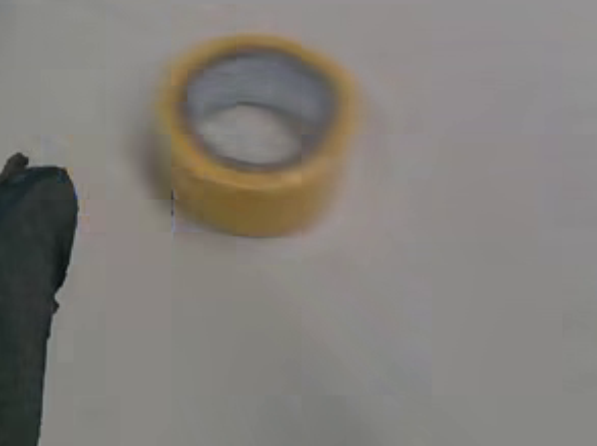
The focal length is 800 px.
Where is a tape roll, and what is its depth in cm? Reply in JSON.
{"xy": [267, 184], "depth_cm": 17.1}
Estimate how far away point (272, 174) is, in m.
0.173
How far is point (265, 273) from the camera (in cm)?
17.7
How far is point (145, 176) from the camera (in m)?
0.189
